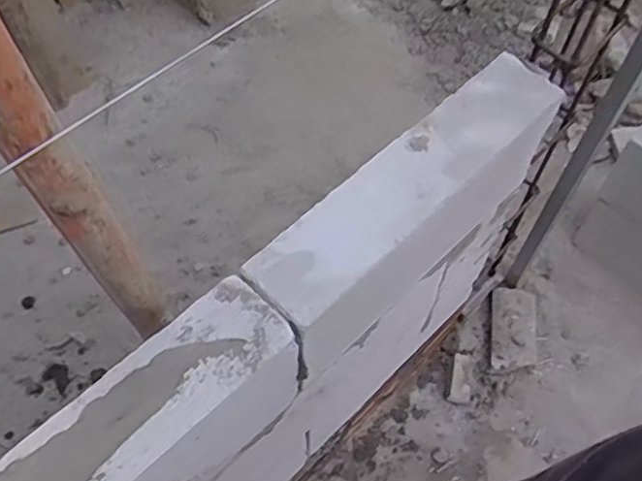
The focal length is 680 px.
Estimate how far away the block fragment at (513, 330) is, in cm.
153.0
